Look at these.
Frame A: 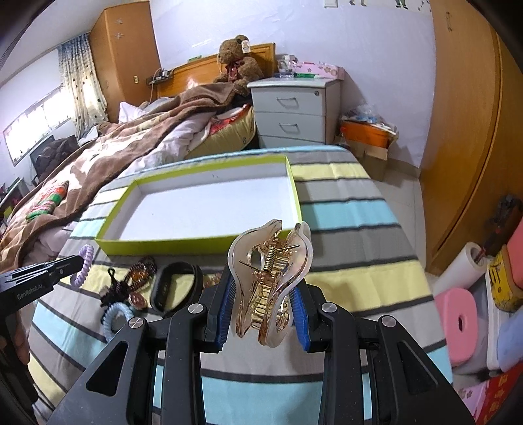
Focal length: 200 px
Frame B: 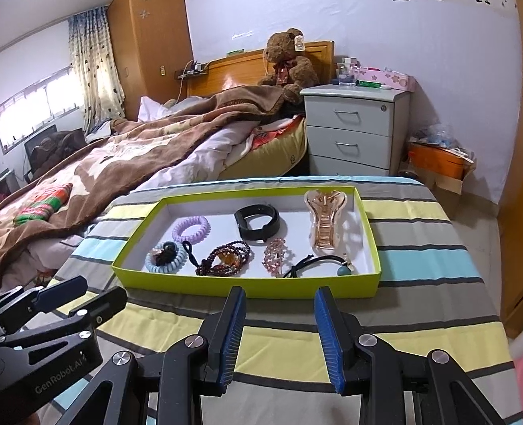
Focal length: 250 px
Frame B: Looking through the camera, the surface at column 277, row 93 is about 44.6 inches away.
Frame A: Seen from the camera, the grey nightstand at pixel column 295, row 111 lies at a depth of 33.9 inches.
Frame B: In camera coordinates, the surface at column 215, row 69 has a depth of 69.2 inches.
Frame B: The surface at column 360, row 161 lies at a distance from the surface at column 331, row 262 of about 32.9 inches.
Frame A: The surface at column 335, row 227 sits 8.9 inches from the camera.
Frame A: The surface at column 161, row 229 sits 10.0 inches from the camera.
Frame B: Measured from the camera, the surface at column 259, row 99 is 43.7 inches away.
